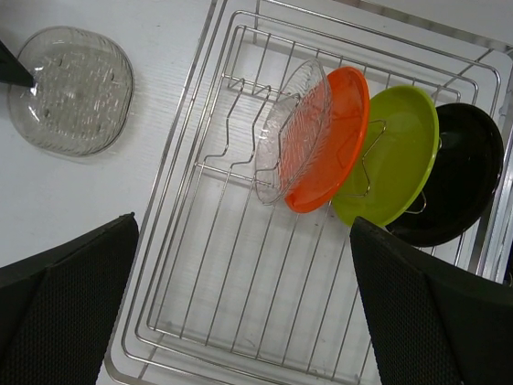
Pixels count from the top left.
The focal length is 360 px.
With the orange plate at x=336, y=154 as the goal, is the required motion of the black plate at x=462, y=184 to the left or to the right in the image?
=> left
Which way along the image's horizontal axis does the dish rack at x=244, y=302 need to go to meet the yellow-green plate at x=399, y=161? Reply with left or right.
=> right
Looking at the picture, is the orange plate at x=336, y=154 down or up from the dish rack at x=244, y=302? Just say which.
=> up
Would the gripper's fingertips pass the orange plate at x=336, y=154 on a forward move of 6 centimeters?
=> no
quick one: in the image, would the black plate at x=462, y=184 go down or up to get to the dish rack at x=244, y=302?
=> down
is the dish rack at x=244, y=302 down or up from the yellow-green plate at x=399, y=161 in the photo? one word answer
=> down
